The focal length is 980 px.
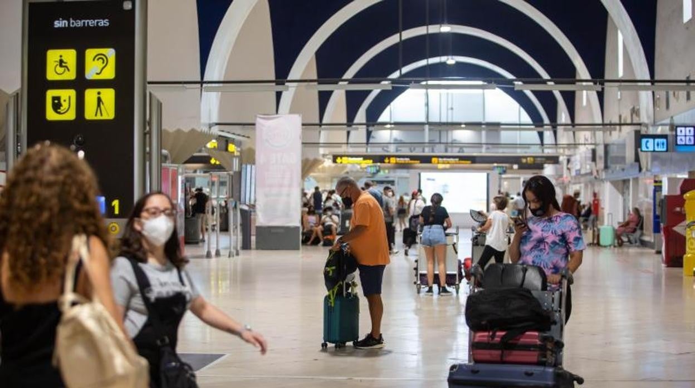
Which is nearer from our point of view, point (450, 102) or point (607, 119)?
point (607, 119)

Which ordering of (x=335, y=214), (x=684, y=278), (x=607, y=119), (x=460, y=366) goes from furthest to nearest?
(x=607, y=119)
(x=335, y=214)
(x=684, y=278)
(x=460, y=366)

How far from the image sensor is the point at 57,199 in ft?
9.93

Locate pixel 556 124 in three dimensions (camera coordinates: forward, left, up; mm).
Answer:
(34188, -7322, 2447)

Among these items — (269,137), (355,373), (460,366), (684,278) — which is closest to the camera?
(460,366)

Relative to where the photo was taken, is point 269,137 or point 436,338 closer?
point 436,338

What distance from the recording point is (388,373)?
763 centimetres

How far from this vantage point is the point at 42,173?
3.03 meters

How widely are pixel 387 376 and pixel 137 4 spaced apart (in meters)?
3.32

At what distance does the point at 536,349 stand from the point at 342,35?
123 feet

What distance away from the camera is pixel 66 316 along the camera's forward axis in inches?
113

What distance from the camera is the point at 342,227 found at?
26219 mm

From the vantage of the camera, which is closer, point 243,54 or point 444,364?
point 444,364

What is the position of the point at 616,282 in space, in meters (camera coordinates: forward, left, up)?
(16.06, -4.43, -1.45)

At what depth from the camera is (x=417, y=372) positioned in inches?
302

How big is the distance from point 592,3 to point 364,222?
91.8ft

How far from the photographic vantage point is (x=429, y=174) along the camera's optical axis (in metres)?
54.5

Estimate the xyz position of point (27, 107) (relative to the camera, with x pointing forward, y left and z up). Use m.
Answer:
(6.33, 2.07, 0.56)

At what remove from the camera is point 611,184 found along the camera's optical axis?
36125 millimetres

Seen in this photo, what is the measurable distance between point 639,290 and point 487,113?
49.7 m

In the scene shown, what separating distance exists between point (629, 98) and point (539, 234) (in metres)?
27.4

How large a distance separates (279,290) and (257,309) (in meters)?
2.39

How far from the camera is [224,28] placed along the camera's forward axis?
26.8m
